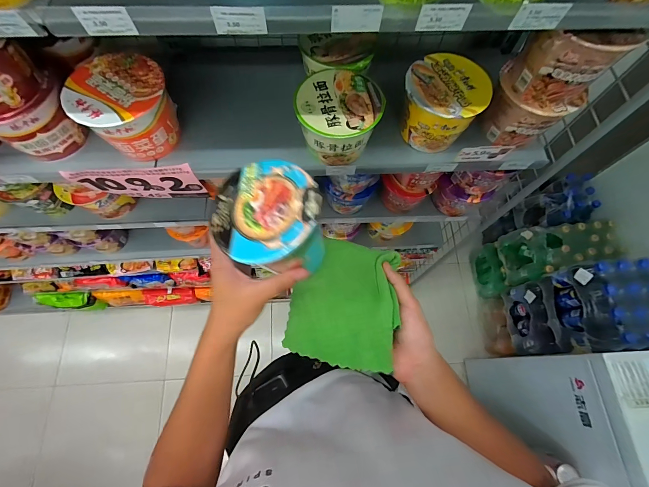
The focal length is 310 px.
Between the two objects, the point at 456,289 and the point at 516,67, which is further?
the point at 456,289

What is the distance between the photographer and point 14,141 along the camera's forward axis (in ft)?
1.592

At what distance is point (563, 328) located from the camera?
1.059 m

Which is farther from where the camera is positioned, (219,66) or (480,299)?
(480,299)

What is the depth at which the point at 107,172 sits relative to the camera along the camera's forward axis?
1.771 ft

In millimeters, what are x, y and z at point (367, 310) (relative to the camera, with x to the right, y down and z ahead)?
(52, 83, 387)

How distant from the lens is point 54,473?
4.355 ft

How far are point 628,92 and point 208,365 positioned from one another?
0.688m

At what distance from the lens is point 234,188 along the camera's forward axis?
1.021 ft

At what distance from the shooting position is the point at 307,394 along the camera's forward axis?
0.436 metres

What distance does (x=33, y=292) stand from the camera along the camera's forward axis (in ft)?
4.121

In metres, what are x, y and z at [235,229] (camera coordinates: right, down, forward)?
(-0.083, -0.013, 0.293)

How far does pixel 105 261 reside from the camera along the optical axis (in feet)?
3.450

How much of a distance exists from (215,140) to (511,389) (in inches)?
52.64

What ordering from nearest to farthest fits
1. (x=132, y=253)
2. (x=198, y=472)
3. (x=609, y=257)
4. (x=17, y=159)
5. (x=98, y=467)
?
(x=198, y=472), (x=17, y=159), (x=132, y=253), (x=609, y=257), (x=98, y=467)

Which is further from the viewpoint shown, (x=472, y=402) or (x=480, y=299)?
(x=480, y=299)

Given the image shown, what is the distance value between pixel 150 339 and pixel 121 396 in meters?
0.276

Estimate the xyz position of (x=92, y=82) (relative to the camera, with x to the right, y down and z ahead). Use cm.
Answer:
(-35.4, -24.6, 47.8)

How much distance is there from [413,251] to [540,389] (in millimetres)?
602

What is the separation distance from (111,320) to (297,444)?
5.378 ft

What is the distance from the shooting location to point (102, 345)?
1.543 m

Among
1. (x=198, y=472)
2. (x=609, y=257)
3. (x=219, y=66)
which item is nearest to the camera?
(x=198, y=472)

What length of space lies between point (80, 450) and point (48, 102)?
1.592 m
